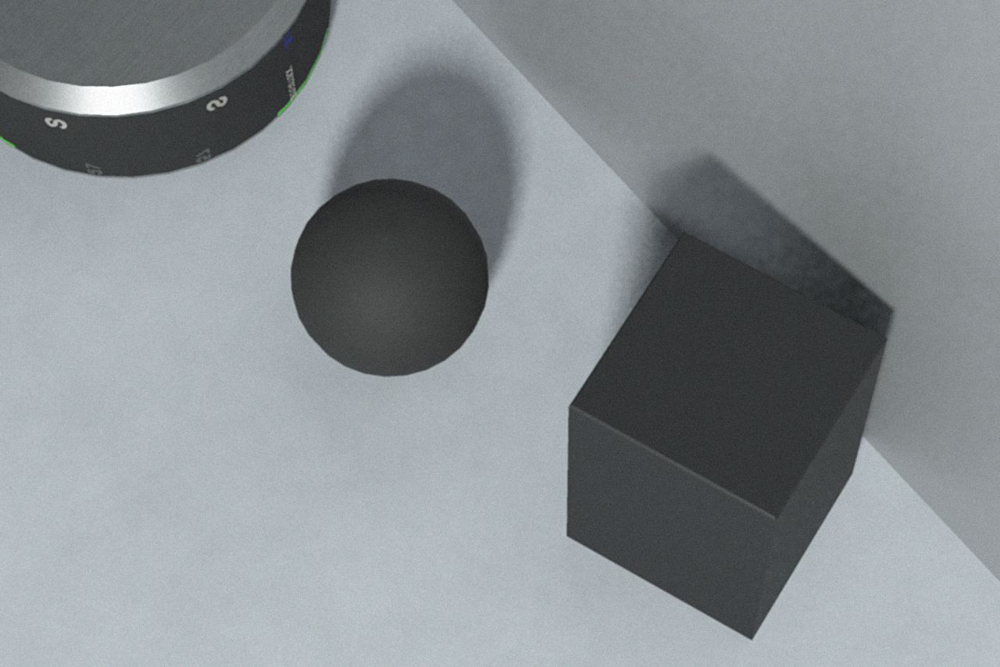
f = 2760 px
Kindly provide the distance between the block at column 718, row 433 and the ball at column 389, row 277.
Around 8.0 centimetres, point to point.
How far is the ball at column 389, row 277 from where the picture was taken?
Maybe 53.4 centimetres.
How much distance separates the camera from the block at column 718, row 433?
49.0 centimetres, roughly.
What's the spatial distance between the spot at pixel column 799, row 350 and the spot at pixel column 697, row 490?
I get 3.2 centimetres.
Which would the camera see as farther away: the spot at pixel column 276, row 110 or the spot at pixel column 697, row 490?
It's the spot at pixel column 276, row 110.
